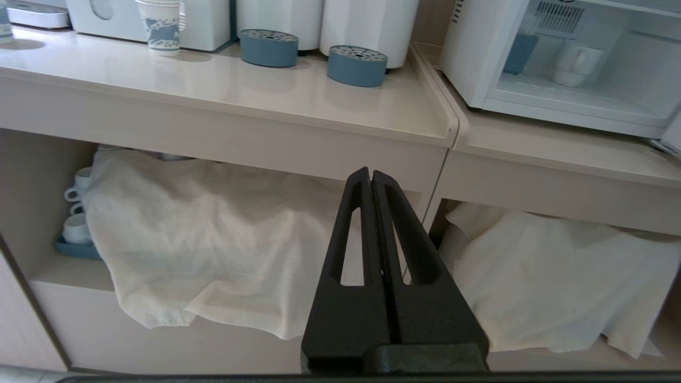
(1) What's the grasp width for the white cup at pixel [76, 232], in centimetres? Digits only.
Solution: 6.5
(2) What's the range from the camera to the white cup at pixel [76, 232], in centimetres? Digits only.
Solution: 81.7
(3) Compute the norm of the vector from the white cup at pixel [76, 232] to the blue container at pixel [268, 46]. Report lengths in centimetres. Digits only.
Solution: 63.4
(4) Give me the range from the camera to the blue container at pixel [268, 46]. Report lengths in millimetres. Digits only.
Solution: 676
